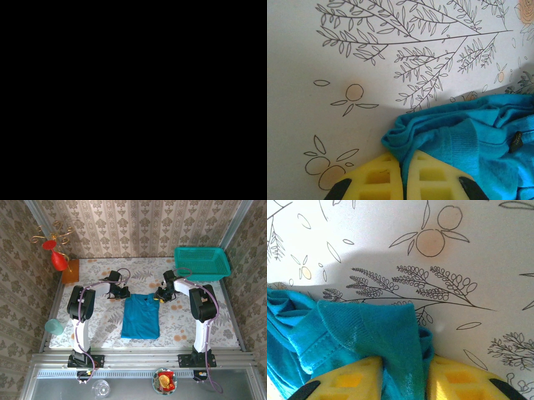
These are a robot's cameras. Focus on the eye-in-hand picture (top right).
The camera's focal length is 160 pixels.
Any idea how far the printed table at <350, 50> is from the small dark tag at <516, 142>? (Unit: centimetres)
I get 14.1 cm.
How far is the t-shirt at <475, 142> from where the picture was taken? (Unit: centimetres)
Somewhere near 9.3 cm.
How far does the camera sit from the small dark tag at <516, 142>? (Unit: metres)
About 0.131 m from the camera.
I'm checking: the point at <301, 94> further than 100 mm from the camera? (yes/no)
No
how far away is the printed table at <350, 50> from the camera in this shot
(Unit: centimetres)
Maybe 7.1 cm.
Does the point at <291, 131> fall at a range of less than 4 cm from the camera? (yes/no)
No
